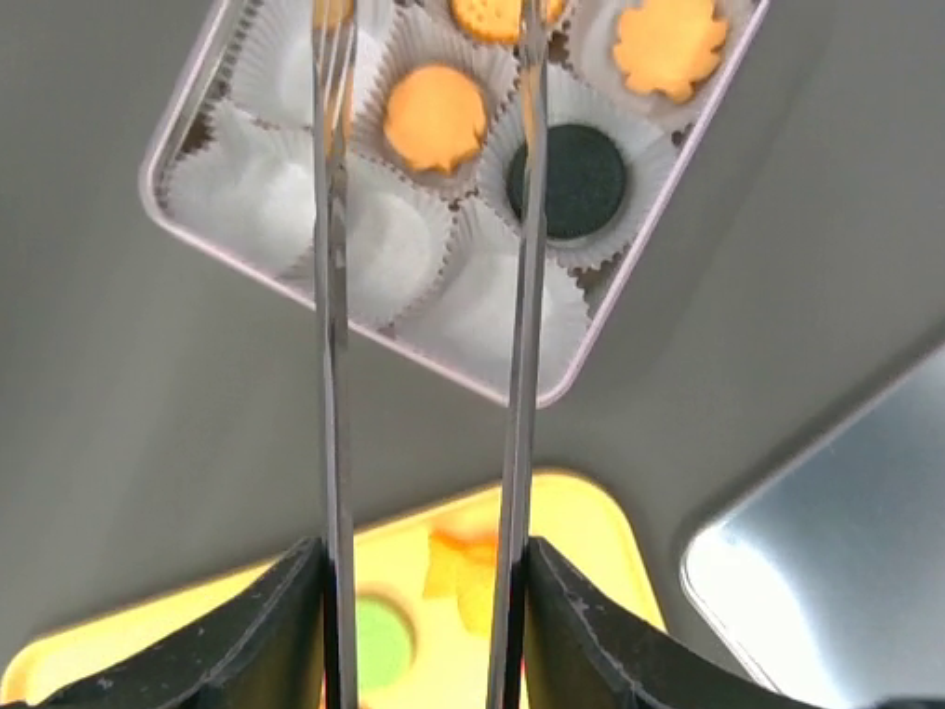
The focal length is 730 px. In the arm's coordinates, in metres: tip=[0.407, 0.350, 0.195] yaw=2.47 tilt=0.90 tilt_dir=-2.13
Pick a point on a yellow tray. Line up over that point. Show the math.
Yellow tray: pixel (425, 566)
Where the gripper would land: (483, 506)
Gap right in the picture ≈ -0.026 m
Gap up in the picture ≈ -0.027 m
Picture right, in the arm's axes = (cos(yaw), sin(yaw)) = (cos(2.47), sin(2.47)) = (-0.783, 0.622)
Picture up, in the arm's axes = (-sin(yaw), cos(yaw)) = (-0.622, -0.783)
Move = gap right * picture right + gap up * picture up = -0.026 * (-0.783, 0.622) + (-0.027) * (-0.622, -0.783) = (0.037, 0.005) m
New position = tip + move = (0.407, 0.350) + (0.037, 0.005) = (0.444, 0.355) m
Distance to move = sqrt(0.037^2 + 0.005^2) = 0.037 m
Lined up before the move (within 0.02 m)? 0.037 >= 0.02, so no
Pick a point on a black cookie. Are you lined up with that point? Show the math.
Black cookie: pixel (585, 172)
Where the gripper would land: (483, 506)
Gap right in the picture ≈ 0.042 m
Gap up in the picture ≈ 0.135 m
Picture right, in the arm's axes = (cos(yaw), sin(yaw)) = (cos(2.47), sin(2.47)) = (-0.783, 0.622)
Picture up, in the arm's axes = (-sin(yaw), cos(yaw)) = (-0.622, -0.783)
Move = gap right * picture right + gap up * picture up = 0.042 * (-0.783, 0.622) + 0.135 * (-0.622, -0.783) = (-0.117, -0.080) m
New position = tip + move = (0.407, 0.350) + (-0.117, -0.080) = (0.290, 0.270) m
Distance to move = sqrt((-0.117)^2 + (-0.080)^2) = 0.142 m
Lined up (within 0.02 m)? 0.142 >= 0.02, so no
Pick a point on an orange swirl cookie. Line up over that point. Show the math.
Orange swirl cookie: pixel (668, 38)
Where the gripper would land: (483, 506)
Gap right in the picture ≈ 0.073 m
Gap up in the picture ≈ 0.185 m
Picture right, in the arm's axes = (cos(yaw), sin(yaw)) = (cos(2.47), sin(2.47)) = (-0.783, 0.622)
Picture up, in the arm's axes = (-sin(yaw), cos(yaw)) = (-0.622, -0.783)
Move = gap right * picture right + gap up * picture up = 0.073 * (-0.783, 0.622) + 0.185 * (-0.622, -0.783) = (-0.172, -0.099) m
New position = tip + move = (0.407, 0.350) + (-0.172, -0.099) = (0.235, 0.251) m
Distance to move = sqrt((-0.172)^2 + (-0.099)^2) = 0.198 m
Lined up before the move (within 0.02 m)? 0.198 >= 0.02, so no
